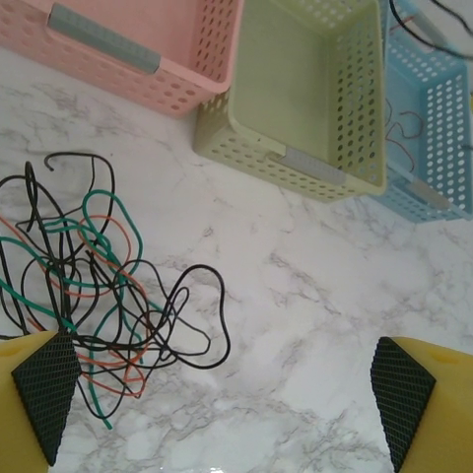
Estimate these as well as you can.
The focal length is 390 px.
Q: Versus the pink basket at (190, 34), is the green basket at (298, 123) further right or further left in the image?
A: right
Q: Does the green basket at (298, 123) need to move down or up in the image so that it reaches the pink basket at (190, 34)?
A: up
